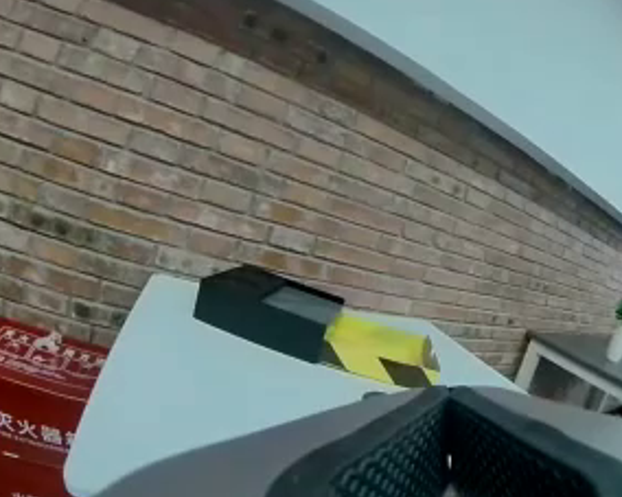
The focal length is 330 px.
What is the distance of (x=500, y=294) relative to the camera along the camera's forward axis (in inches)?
44.11

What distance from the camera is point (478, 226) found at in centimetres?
102.3

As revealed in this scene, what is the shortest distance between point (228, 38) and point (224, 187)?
34.7 cm

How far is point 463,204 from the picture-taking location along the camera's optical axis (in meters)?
0.99

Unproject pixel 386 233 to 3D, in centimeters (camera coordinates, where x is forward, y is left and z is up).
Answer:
(94.3, -21.3, 4.4)

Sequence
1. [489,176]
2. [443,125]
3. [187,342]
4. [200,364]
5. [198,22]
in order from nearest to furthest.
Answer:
1. [200,364]
2. [187,342]
3. [198,22]
4. [443,125]
5. [489,176]

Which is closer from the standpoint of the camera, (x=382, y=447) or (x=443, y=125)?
(x=382, y=447)

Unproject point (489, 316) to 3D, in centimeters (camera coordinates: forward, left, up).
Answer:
(112.7, -66.3, -27.6)

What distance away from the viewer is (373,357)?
591 mm

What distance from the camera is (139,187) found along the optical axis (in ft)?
2.53

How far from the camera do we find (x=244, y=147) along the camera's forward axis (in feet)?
2.63

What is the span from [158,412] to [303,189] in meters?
0.60

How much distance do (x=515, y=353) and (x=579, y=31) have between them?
1386 millimetres

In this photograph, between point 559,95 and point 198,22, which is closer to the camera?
point 198,22

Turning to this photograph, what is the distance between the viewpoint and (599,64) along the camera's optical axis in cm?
84.4

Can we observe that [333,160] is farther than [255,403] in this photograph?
Yes

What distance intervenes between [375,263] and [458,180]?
1.256ft

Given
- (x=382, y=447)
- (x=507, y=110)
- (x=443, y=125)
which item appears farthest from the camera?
(x=443, y=125)

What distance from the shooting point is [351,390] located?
54.5cm

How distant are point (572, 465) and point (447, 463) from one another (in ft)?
0.18

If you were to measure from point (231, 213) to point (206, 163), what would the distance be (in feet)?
0.42

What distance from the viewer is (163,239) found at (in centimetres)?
80.8

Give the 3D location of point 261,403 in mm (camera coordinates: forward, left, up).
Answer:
(458, 76, -211)
